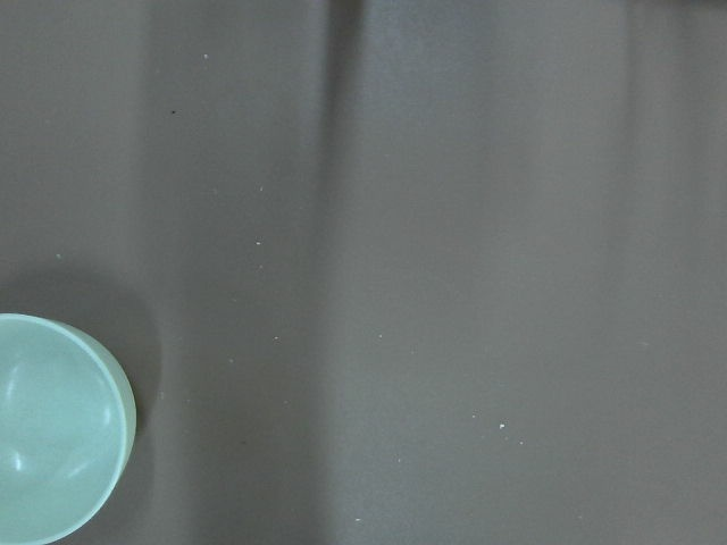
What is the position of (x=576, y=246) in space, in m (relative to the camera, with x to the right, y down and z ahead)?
(0.142, -0.016, 0.353)

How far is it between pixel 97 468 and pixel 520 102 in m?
0.371

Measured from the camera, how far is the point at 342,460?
355 mm

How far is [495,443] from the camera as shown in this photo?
353 mm

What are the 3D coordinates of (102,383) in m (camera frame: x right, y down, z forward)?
(-0.177, 0.076, 0.354)

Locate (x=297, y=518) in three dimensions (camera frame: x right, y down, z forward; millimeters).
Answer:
(-46, 167, 355)

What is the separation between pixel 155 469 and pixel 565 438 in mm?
278

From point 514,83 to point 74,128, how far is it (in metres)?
0.300

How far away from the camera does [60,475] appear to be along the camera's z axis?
349 millimetres

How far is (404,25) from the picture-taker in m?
0.355

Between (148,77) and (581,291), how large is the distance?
32.6cm

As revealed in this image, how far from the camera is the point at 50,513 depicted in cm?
31.9

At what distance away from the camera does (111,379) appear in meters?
0.315

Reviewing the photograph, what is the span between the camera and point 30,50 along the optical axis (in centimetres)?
35.8

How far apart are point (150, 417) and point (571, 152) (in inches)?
13.25

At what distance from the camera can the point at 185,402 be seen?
1.171 feet

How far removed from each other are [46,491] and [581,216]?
1.299ft

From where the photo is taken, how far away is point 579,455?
13.88 inches
